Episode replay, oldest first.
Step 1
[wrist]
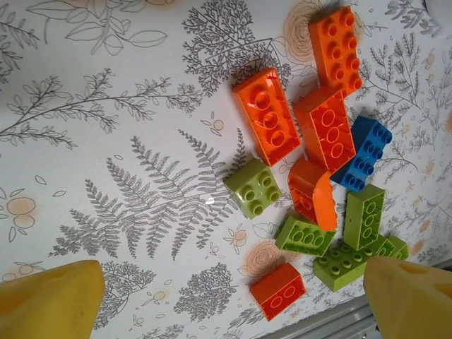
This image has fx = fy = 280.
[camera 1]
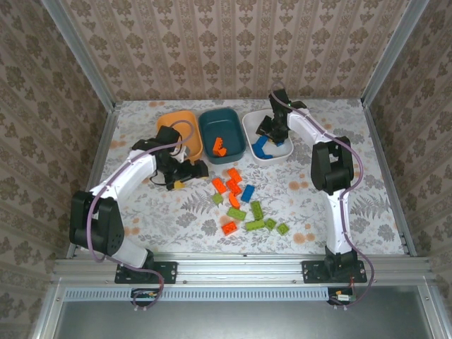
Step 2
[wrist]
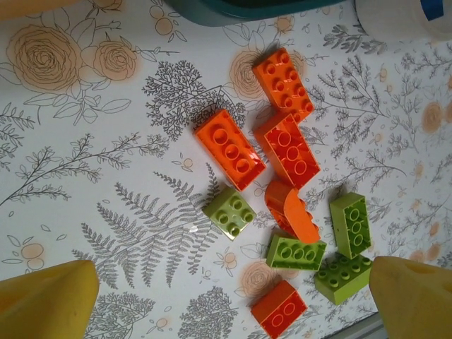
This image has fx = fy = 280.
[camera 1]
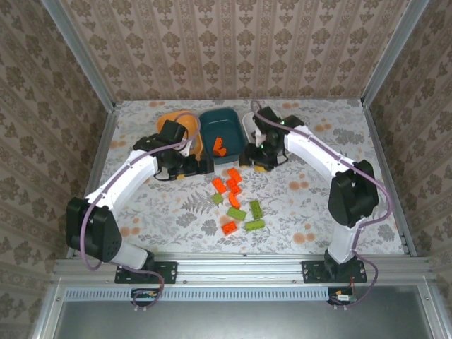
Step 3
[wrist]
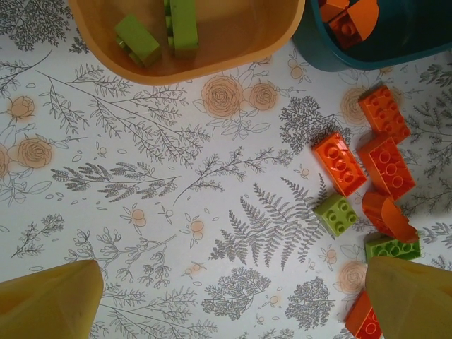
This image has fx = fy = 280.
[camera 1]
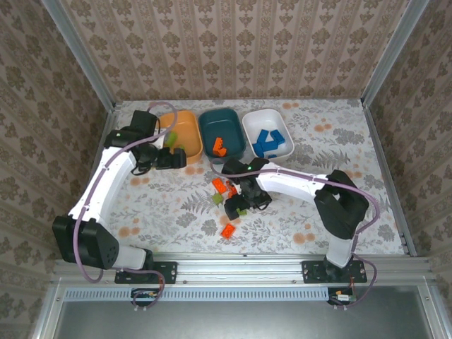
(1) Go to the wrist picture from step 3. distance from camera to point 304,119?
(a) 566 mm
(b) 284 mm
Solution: (b) 284 mm
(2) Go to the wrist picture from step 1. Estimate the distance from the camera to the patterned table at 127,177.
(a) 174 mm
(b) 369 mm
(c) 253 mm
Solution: (a) 174 mm
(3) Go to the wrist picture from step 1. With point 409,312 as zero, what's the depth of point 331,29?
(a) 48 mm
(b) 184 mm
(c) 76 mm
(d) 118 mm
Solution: (d) 118 mm
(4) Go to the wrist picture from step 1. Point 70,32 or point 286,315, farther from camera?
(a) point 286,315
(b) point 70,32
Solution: (a) point 286,315
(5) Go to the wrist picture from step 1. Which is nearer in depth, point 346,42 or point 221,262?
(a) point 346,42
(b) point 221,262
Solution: (a) point 346,42
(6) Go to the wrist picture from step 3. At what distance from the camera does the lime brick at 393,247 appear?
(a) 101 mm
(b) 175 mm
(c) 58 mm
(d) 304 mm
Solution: (d) 304 mm
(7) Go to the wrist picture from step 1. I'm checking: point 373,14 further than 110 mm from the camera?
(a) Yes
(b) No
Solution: (a) Yes
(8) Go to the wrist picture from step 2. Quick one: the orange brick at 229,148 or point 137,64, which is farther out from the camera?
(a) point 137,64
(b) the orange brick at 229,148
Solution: (b) the orange brick at 229,148
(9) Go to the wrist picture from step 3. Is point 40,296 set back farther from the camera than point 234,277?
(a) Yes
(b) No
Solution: (b) No
